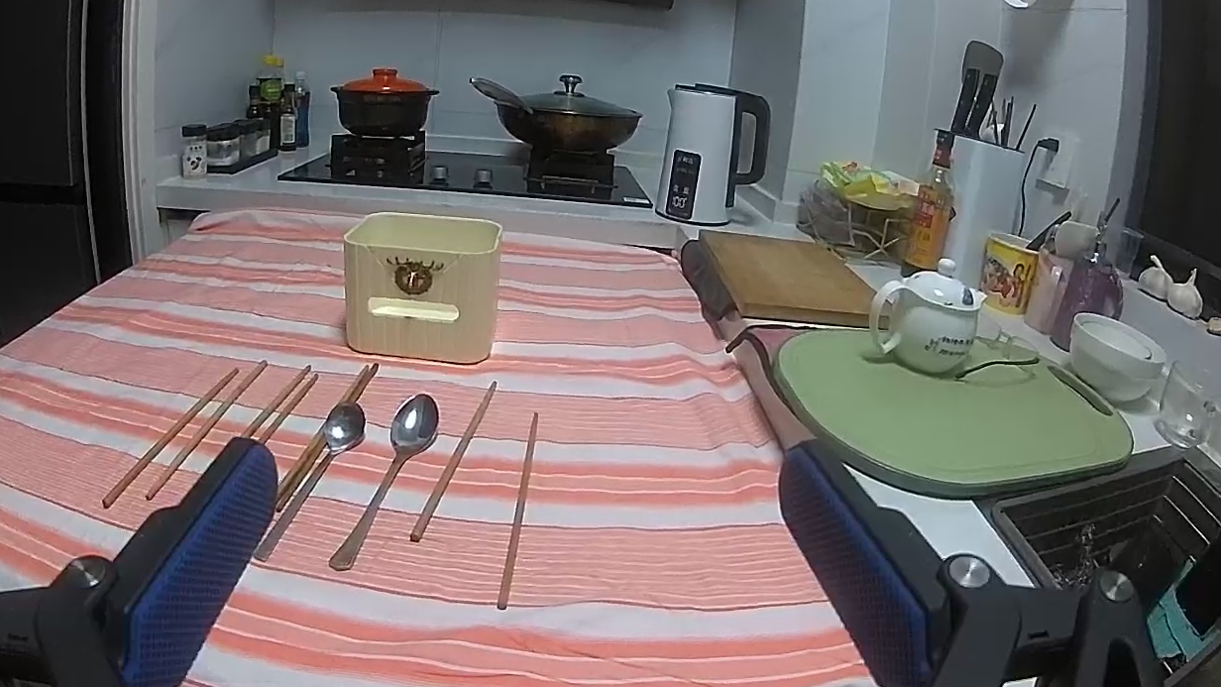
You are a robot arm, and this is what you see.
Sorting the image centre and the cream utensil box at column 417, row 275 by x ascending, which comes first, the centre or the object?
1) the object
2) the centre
1
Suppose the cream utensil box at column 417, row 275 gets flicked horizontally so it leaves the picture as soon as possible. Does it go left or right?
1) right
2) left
2
